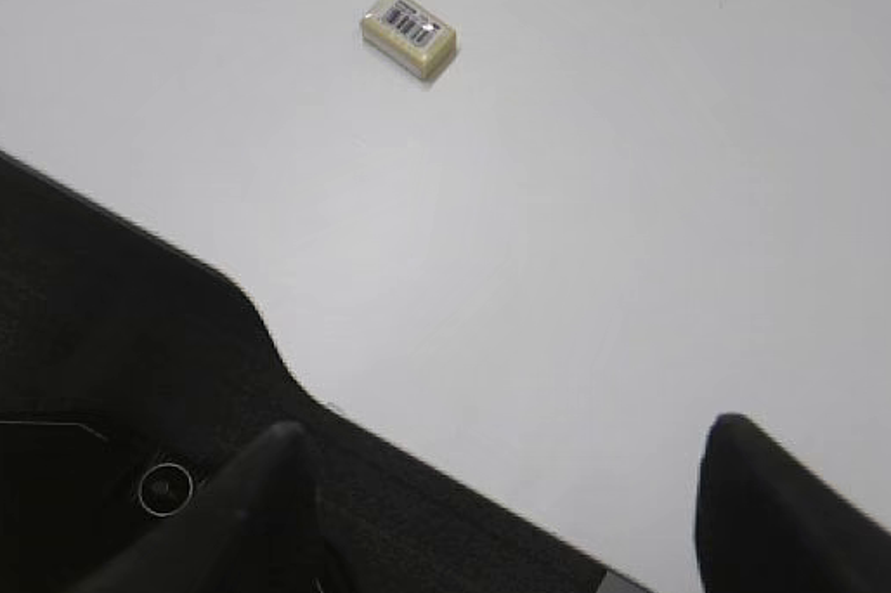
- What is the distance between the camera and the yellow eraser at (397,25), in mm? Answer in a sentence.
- Seen from the camera, the yellow eraser at (397,25) lies at a depth of 327mm.
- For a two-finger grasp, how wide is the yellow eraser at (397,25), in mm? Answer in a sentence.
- The real-world width of the yellow eraser at (397,25) is close to 21mm.
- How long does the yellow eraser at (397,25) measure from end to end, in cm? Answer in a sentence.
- From one end to the other, the yellow eraser at (397,25) is roughly 3.4cm.
